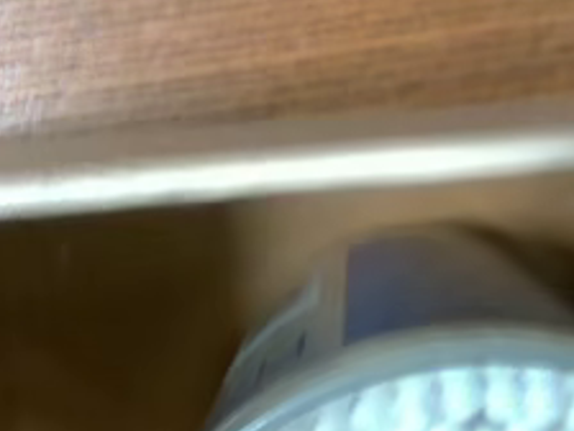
what depth is the spot at pixel 52,396 at
Roughly is fine.
Approx. 7 in.

Distance of the spot at pixel 185,419 from the lens? Roughly is fine.
Approx. 7 in.

For this image, determine the depth of the spot at pixel 380,29. Roughly is fine.
Approx. 6 in.

Depth estimate for the spot at pixel 3,375, please. Roughly is fine.
Approx. 7 in.

I need the actual distance from the spot at pixel 52,396 to the spot at pixel 498,24, not the on-screen one. Roughly is fine.
Approx. 4 in.

What is the distance between the camera and the spot at pixel 57,103? Roughly is fine.
Approx. 6 in.

